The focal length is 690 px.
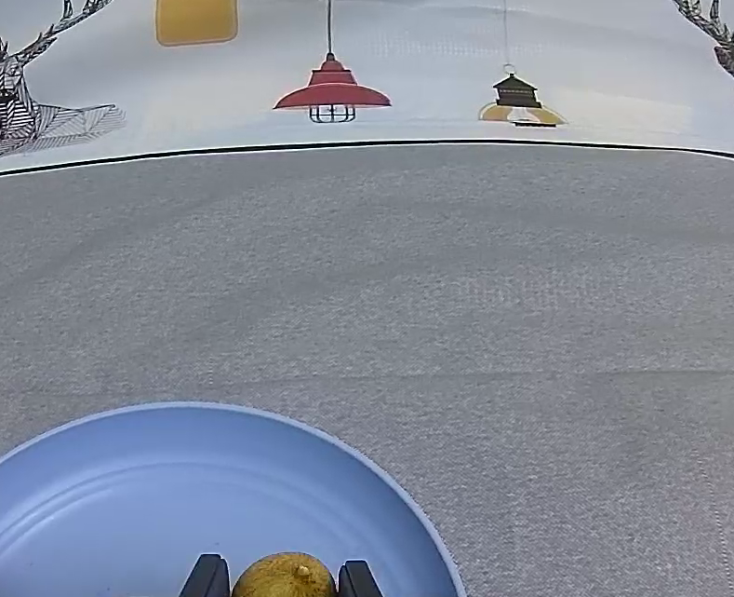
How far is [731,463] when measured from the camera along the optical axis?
0.264 m

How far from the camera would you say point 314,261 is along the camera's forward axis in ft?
1.189

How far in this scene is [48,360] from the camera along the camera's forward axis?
0.309 meters

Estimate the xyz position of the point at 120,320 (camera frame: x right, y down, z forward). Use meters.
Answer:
(-0.121, 0.009, 0.330)

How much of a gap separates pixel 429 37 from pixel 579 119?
0.129 m

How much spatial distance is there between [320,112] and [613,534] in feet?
1.177

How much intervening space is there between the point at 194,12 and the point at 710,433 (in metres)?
0.449

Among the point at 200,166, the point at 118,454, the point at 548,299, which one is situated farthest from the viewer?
the point at 200,166

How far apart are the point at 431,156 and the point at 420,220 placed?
2.97 inches

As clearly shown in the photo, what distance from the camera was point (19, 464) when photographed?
0.233 meters

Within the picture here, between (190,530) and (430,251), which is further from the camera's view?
(430,251)

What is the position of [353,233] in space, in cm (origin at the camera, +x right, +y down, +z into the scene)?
(-0.7, -3.6, 38.1)

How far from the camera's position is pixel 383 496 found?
23.0cm

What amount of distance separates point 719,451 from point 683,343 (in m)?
0.065

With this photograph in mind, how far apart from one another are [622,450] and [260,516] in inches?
5.88

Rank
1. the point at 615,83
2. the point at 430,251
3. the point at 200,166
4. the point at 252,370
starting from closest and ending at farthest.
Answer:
the point at 252,370 < the point at 430,251 < the point at 200,166 < the point at 615,83

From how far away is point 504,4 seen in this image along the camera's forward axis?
20.10 inches

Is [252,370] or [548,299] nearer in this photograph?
[252,370]

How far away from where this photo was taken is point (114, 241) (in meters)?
0.379

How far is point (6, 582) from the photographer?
214 millimetres

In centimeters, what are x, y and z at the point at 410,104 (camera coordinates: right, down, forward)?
(3.4, -14.3, 50.2)

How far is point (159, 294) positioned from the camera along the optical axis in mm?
343

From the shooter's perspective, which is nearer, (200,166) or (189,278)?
(189,278)
